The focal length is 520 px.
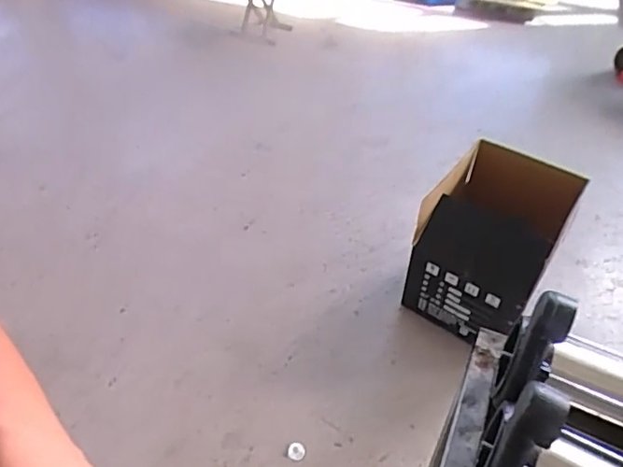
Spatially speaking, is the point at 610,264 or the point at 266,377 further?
the point at 610,264

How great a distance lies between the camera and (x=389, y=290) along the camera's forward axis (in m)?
1.860

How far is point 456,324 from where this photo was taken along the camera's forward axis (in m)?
1.717

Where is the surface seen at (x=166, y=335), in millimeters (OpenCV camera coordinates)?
(-480, 339, 1733)

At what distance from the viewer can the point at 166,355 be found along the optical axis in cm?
168.3

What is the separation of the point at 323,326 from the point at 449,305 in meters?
0.426

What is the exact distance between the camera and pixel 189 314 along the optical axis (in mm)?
1768

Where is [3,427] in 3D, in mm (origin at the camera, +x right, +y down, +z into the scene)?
(-160, 101, 272)

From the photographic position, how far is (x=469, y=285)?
5.156 ft

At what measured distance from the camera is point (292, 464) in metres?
1.456

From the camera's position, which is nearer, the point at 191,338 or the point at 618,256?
the point at 191,338

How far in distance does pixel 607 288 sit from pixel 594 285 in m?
0.054

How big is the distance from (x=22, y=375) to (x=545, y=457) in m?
0.495

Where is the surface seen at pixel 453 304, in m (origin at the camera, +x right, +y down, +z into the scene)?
(0.452, 0.228, 1.665)

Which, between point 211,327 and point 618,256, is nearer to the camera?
point 211,327

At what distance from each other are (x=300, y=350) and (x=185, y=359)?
1.210 ft

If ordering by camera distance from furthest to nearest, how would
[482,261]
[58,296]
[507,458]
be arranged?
[58,296] → [482,261] → [507,458]

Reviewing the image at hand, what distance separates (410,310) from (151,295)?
0.907m

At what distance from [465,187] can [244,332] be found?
2.846ft

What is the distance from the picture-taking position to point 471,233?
1540mm

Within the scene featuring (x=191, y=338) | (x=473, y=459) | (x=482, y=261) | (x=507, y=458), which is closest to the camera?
(x=507, y=458)

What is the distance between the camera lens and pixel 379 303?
1.838 metres

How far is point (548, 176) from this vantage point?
5.191 feet
